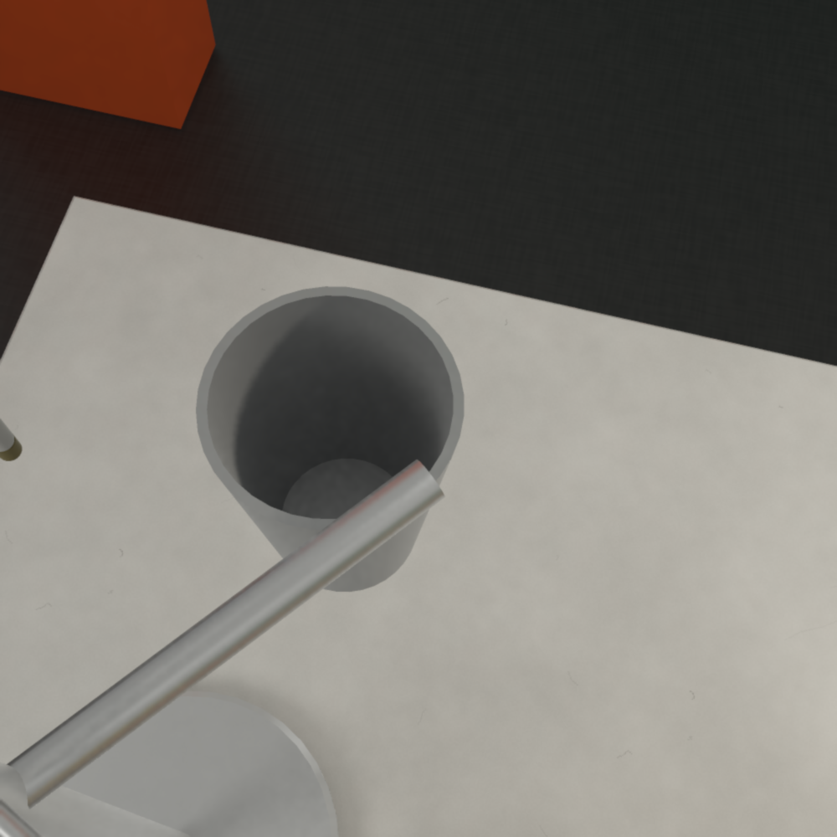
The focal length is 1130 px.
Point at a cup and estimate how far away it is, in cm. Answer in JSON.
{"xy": [328, 414], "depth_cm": 37.6}
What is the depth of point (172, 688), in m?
0.272
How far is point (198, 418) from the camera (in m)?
0.303
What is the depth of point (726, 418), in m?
0.596
